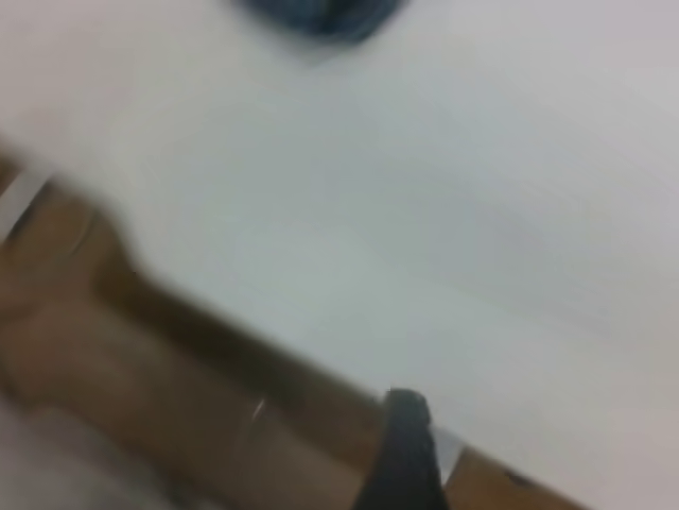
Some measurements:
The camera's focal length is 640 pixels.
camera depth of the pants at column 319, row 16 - 43.8 cm
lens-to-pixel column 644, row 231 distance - 39.2 cm
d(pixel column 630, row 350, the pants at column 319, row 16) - 28.8 cm
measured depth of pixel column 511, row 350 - 37.6 cm
